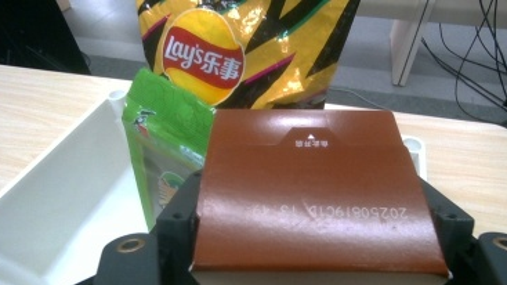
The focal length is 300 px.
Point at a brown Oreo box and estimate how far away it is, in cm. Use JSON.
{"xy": [319, 259], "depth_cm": 6.2}
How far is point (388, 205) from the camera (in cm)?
7.1
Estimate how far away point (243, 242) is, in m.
0.064
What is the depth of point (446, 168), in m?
0.330
